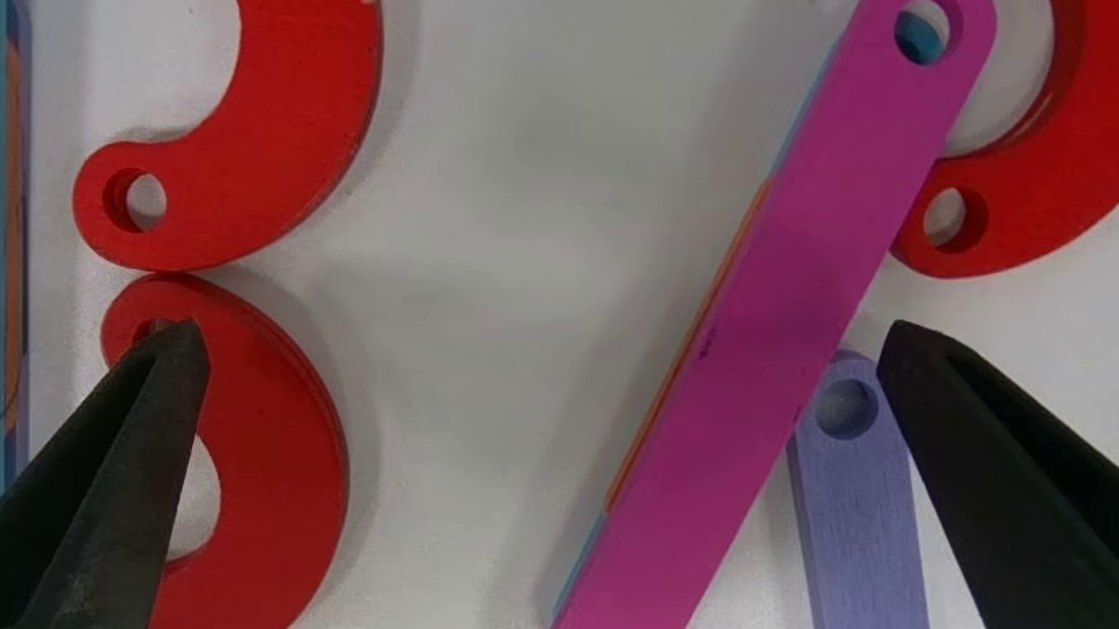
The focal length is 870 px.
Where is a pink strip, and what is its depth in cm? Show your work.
Pixel: (885, 106)
Endpoints: (704, 315), (821, 376)
Apparent size = √((821 - 704)² + (376 - 315)²) = 132 px
True size ≈ 2.0 cm
Distance from the camera = focal length × true size / apparent size = 870 × 2.0 / 132 = 13.2 cm
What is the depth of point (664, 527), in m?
0.140
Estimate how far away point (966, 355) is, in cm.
10.8
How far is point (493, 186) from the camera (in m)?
0.138
